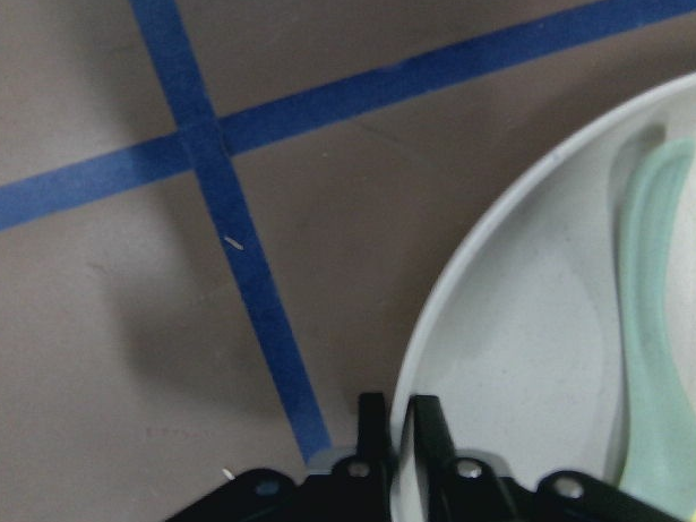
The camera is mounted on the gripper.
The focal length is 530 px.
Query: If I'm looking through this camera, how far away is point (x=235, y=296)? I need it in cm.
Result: about 15.5 cm
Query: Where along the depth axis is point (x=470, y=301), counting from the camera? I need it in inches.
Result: about 6.6 in
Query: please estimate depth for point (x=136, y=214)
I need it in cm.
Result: about 14.3 cm
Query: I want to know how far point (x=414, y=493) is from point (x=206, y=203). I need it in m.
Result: about 0.105 m
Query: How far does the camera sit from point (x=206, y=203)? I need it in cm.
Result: about 14.6 cm
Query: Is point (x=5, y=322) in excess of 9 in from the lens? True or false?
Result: false
